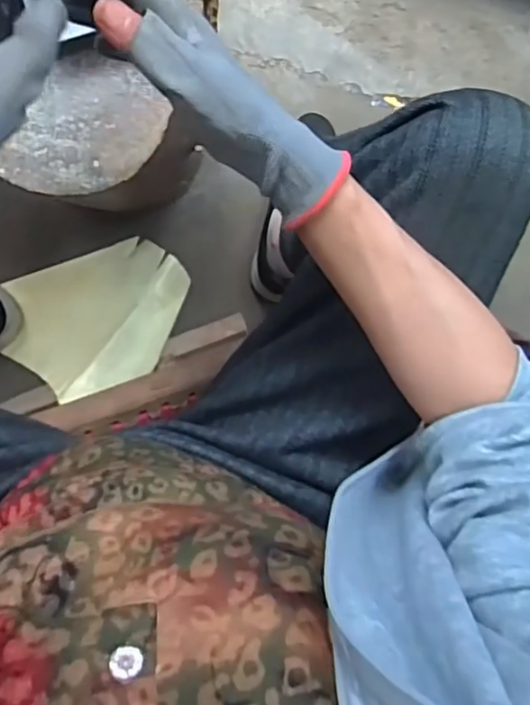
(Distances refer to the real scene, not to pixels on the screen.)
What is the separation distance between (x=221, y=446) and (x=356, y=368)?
120 mm

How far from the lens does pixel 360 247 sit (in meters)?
0.33

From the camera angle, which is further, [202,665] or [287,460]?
[287,460]

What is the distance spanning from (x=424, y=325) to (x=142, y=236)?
1.810 feet

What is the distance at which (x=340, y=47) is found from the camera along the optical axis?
755 mm

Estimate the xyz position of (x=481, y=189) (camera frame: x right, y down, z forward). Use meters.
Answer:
(0.127, -0.095, 0.339)

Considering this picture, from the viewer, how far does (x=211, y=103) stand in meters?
0.28

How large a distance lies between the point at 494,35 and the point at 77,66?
23.45 inches

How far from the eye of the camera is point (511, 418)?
327 mm

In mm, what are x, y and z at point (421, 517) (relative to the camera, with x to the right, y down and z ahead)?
(84, 82, 352)

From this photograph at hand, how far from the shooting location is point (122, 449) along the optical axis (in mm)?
458

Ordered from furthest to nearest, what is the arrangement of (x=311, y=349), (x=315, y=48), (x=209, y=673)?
(x=315, y=48), (x=311, y=349), (x=209, y=673)

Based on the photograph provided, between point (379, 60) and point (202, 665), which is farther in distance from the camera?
point (379, 60)

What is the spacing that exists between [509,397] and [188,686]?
20.5 centimetres

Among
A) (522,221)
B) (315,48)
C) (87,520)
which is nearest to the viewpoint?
(87,520)

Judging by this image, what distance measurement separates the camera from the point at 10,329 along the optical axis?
0.79 metres

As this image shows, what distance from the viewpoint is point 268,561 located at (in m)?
0.30

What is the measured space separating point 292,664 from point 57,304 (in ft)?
2.06

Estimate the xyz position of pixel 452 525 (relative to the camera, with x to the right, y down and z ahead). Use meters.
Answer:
(0.093, 0.080, 0.328)

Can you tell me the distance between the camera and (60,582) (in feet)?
0.98

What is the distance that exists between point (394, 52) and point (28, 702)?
0.78 m

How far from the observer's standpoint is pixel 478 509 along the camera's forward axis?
0.32m
